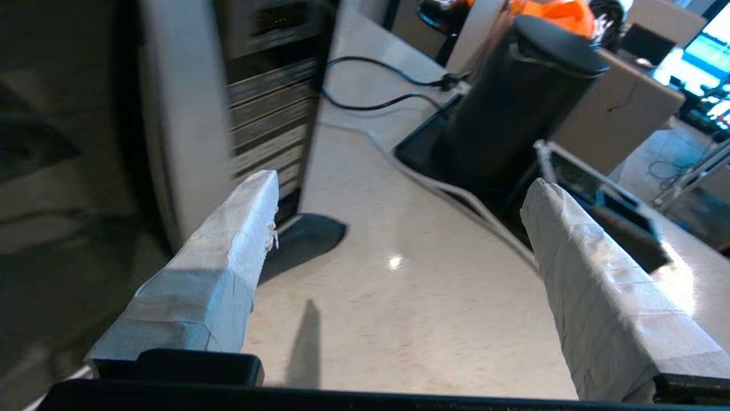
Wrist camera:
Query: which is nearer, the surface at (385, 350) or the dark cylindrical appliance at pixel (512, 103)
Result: the surface at (385, 350)
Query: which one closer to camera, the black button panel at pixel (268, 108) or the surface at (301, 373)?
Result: the black button panel at pixel (268, 108)
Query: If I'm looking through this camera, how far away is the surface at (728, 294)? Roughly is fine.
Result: around 522mm
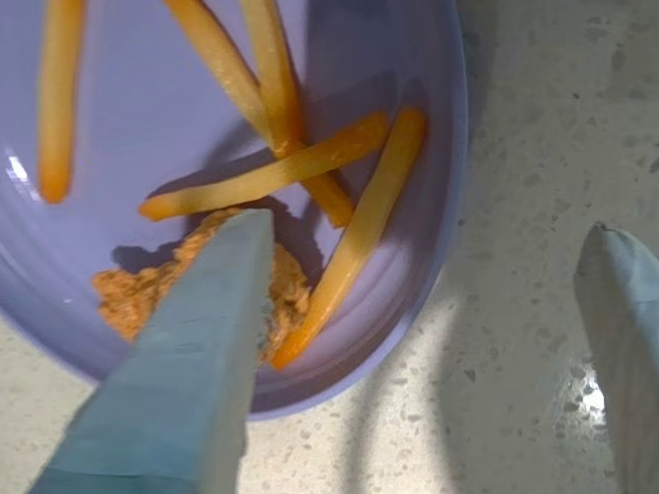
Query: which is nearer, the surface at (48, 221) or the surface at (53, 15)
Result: the surface at (53, 15)
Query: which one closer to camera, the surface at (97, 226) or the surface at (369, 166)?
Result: the surface at (369, 166)
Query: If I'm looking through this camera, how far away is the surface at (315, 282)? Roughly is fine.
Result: around 190mm
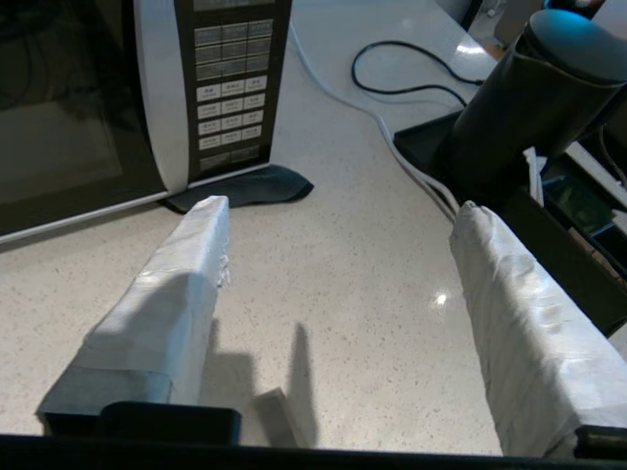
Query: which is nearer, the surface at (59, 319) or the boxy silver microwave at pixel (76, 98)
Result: the boxy silver microwave at pixel (76, 98)
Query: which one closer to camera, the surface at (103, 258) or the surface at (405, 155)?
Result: the surface at (103, 258)
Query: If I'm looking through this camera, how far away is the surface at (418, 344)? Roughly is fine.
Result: around 432mm
